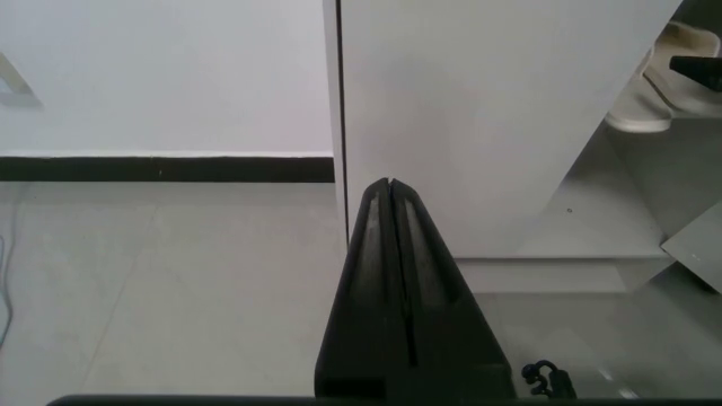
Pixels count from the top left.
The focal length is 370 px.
what's the real distance the closed door near 474,113 to pixel 518,185
(Unit: inches)
Approximately 4.6 inches.
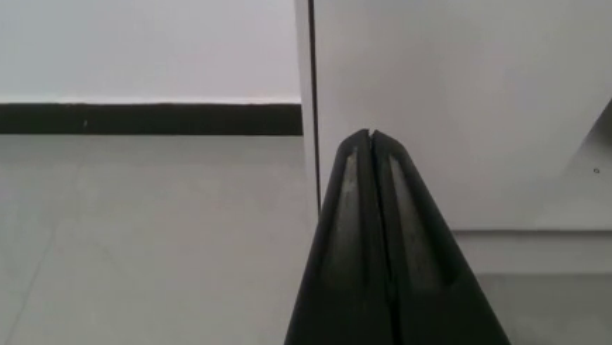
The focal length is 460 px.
what's the real distance the floor near 97,275 to pixel 62,172
(Unit: inches)
Approximately 7.3 inches.
